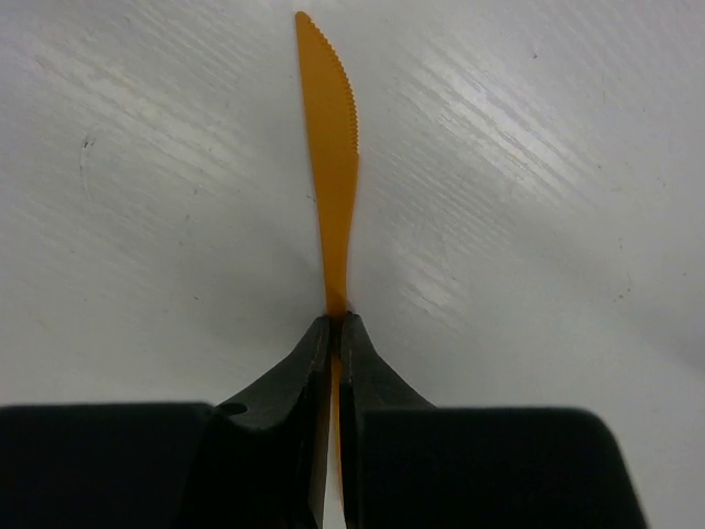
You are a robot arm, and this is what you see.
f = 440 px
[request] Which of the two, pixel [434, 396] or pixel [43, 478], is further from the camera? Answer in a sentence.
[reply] Of pixel [434, 396] and pixel [43, 478], the more distant from the viewpoint is pixel [434, 396].
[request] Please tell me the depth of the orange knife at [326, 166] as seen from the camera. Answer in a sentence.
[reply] By my estimate, the orange knife at [326, 166] is 120 mm from the camera.
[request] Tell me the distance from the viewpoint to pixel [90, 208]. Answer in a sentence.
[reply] From where the picture was taken, pixel [90, 208] is about 126 mm away.
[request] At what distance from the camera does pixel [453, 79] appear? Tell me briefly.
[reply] Pixel [453, 79] has a depth from the camera of 113 mm.
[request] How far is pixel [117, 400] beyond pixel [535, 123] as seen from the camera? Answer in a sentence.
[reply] Pixel [117, 400] sits deeper in the scene than pixel [535, 123], by 41 mm.
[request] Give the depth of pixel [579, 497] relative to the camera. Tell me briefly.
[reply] Along the camera's viewing axis, pixel [579, 497] is 30 mm out.
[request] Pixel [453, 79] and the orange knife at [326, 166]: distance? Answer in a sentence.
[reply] A string stretched from pixel [453, 79] to the orange knife at [326, 166] would measure 40 mm.
